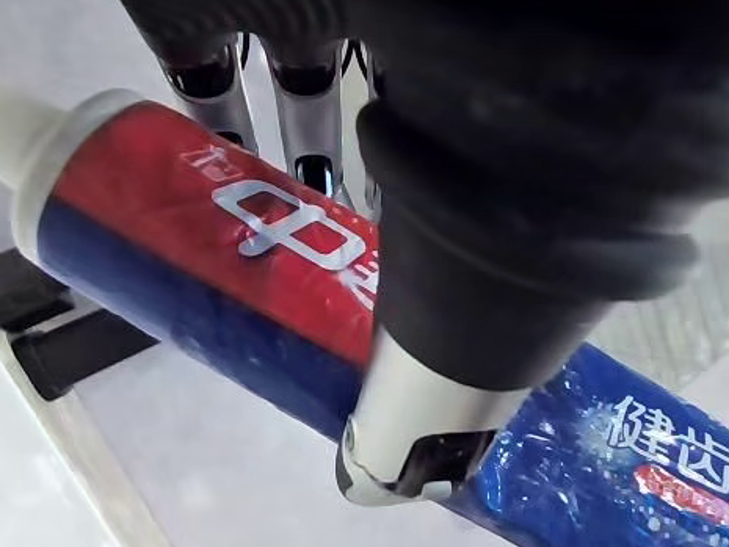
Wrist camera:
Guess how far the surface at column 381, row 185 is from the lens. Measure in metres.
0.060 metres.

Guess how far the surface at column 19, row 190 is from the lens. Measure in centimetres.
11.2 centimetres.

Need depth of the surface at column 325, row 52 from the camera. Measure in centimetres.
12.5 centimetres.

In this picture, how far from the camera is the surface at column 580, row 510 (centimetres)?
9.7 centimetres.

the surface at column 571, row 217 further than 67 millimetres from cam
No.

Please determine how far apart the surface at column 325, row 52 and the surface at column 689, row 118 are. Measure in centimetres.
10.3 centimetres.

